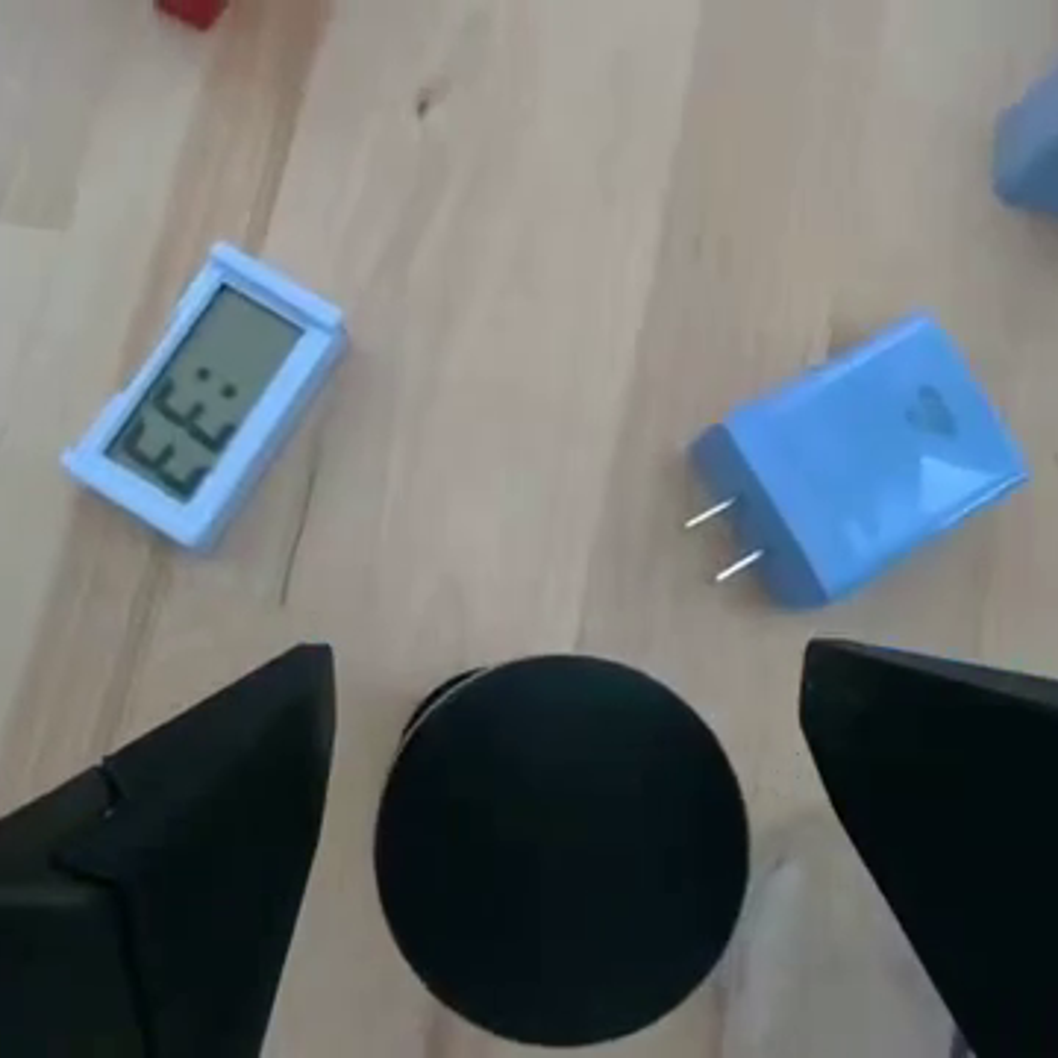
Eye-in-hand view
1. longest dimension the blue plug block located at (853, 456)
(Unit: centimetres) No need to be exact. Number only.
6
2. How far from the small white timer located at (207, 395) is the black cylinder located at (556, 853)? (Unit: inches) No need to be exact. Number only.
6
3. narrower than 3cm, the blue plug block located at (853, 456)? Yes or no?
No
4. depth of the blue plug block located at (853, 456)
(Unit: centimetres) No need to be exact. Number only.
20
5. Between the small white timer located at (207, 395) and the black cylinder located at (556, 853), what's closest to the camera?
black cylinder
